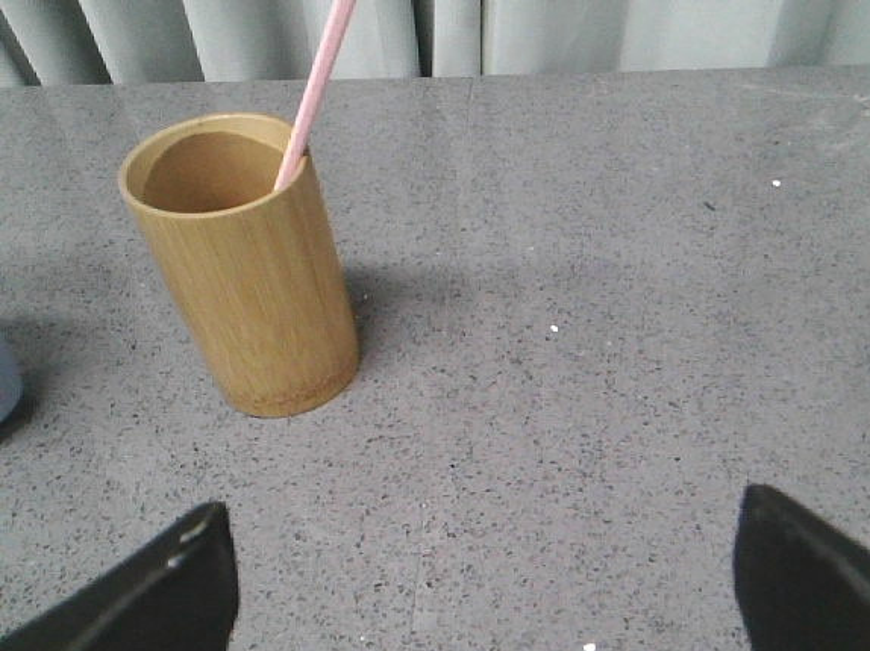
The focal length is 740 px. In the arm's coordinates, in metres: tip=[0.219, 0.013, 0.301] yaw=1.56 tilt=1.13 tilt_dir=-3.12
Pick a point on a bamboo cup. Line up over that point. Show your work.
Bamboo cup: at (250, 267)
Spot straight below the gripper: below the picture
Gap right in the picture: about -0.106 m
Gap up in the picture: about 0.182 m
Picture right, in the arm's axes = (cos(yaw), sin(yaw)) = (cos(1.56), sin(1.56)) = (0.011, 1.000)
Picture up, in the arm's axes = (-sin(yaw), cos(yaw)) = (-1.000, 0.011)
Move = gap right * picture right + gap up * picture up = -0.106 * (0.011, 1.000) + 0.182 * (-1.000, 0.011) = (-0.183, -0.104) m
Target = tip + move = (0.219, 0.013) + (-0.183, -0.104) = (0.036, -0.091) m
Length of the move = sqrt((-0.183)^2 + (-0.104)^2) = 0.210 m
Lined up already (within 0.02 m)? 0.210 >= 0.02, so no
